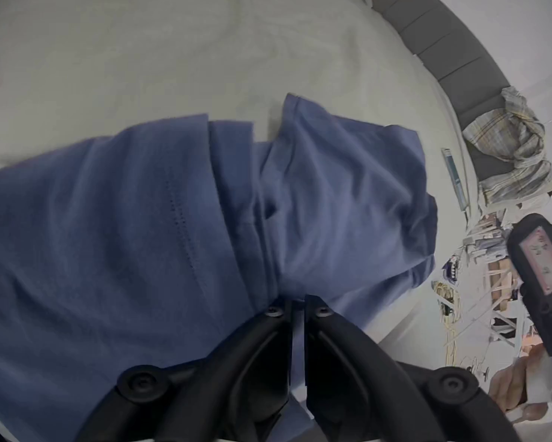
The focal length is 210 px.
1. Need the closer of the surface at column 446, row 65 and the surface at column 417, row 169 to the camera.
surface at column 417, row 169
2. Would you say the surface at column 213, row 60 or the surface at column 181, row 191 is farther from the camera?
surface at column 213, row 60
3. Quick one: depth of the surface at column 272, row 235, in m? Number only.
0.119
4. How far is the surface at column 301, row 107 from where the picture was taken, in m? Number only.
0.139
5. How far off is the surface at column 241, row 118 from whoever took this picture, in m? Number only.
0.143
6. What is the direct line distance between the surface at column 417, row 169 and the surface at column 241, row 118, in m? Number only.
0.159
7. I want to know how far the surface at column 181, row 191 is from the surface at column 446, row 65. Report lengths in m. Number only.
0.939
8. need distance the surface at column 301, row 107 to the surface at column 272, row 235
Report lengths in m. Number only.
0.095
